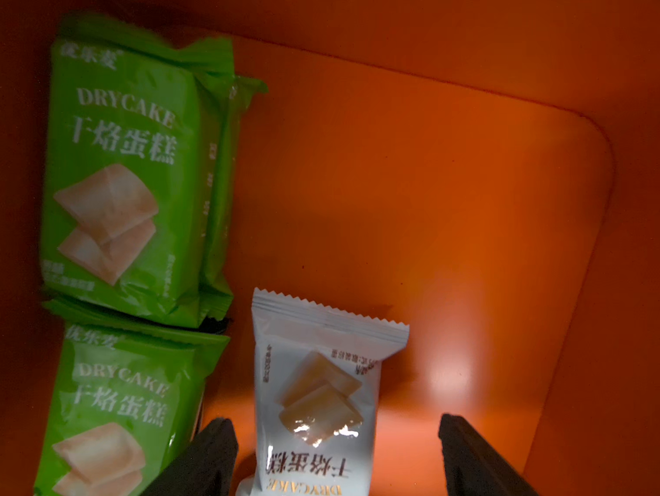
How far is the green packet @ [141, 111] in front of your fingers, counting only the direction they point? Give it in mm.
about 27 mm
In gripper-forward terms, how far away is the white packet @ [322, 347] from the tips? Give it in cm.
about 1.7 cm
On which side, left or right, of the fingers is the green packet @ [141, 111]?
left
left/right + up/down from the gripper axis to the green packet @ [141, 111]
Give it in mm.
52 mm to the left / 86 mm up
